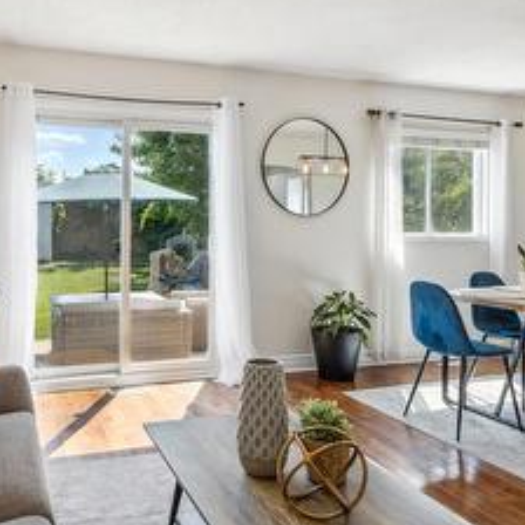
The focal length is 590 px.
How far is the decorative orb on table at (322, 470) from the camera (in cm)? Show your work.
Opposite edges: (277, 477), (368, 477)
Real size ≈ 23.9 cm
Apparent size = 368 - 277 = 91 px
Distance from the camera = focal length · real size / apparent size = 590 · 23.9 / 91 = 155.0 cm
